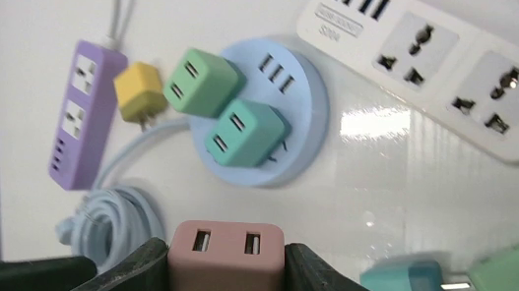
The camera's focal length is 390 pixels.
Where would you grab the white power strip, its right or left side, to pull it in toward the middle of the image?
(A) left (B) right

(A) left

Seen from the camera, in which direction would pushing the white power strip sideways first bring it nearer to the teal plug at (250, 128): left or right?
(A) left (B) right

(A) left

